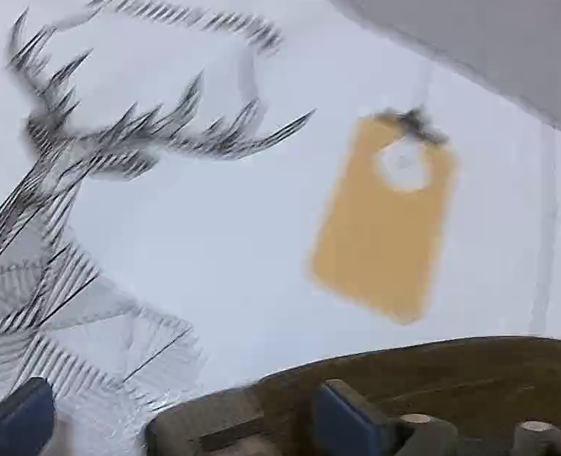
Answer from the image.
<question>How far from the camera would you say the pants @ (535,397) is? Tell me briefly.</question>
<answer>Somewhere near 0.177 m.</answer>
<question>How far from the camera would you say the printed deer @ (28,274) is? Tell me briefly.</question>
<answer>Somewhere near 0.210 m.</answer>
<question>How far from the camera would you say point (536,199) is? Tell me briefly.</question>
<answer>Somewhere near 0.301 m.</answer>
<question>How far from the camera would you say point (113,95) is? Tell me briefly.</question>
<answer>Somewhere near 0.267 m.</answer>
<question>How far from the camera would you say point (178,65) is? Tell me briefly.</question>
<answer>Somewhere near 0.286 m.</answer>
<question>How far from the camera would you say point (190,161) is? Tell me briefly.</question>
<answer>Somewhere near 0.256 m.</answer>
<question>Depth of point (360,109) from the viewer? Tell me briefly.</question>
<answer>The camera is 0.300 m from point (360,109).</answer>
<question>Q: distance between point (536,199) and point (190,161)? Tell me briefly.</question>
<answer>The distance is about 0.200 m.</answer>
